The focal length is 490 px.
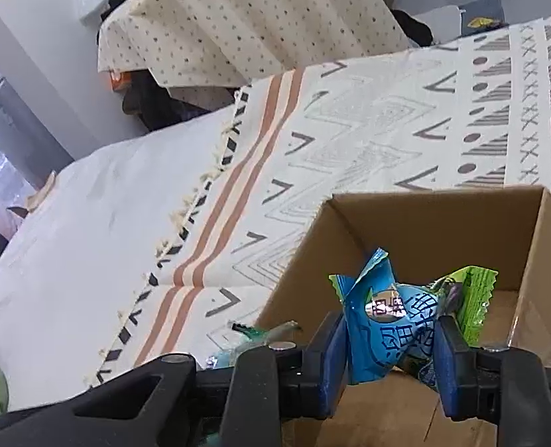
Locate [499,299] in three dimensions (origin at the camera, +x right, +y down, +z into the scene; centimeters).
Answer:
(14.4, 5.1, 29.6)

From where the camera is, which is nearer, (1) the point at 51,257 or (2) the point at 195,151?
(2) the point at 195,151

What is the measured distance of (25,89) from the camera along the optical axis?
1563 millimetres

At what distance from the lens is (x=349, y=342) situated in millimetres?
129

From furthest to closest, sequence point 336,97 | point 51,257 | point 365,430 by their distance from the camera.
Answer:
1. point 51,257
2. point 336,97
3. point 365,430

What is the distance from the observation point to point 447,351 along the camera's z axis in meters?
0.10

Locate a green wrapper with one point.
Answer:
[471,300]

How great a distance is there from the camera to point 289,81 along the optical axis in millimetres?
737

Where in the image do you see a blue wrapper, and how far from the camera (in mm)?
[388,330], 126 mm

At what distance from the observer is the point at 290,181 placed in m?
0.59

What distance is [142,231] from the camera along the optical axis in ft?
2.37

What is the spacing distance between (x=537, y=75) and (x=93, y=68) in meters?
1.53

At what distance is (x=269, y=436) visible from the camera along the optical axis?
0.07 metres

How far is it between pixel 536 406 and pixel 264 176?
22.55 inches

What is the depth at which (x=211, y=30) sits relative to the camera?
80.6 centimetres

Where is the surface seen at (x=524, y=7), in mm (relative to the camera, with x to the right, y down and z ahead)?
(812, -743, 1408)

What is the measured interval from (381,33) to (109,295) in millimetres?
674

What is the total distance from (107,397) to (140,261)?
59.8 cm

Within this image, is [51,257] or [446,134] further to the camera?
[51,257]
